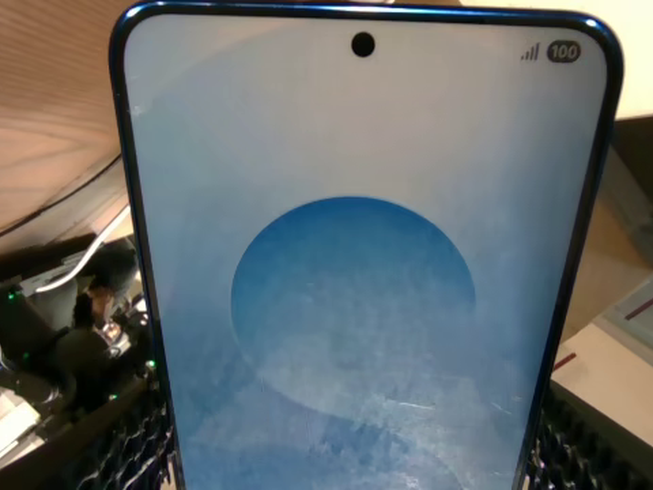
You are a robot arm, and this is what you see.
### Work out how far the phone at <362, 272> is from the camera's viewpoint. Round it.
About 8 centimeters.

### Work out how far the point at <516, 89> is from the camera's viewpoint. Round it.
About 6 centimeters.

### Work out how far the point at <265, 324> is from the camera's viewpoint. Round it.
About 8 centimeters.

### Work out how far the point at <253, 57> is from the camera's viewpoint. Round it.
About 7 centimeters.

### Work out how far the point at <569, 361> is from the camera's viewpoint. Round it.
About 287 centimeters.

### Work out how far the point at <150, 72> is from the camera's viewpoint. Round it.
About 7 centimeters.

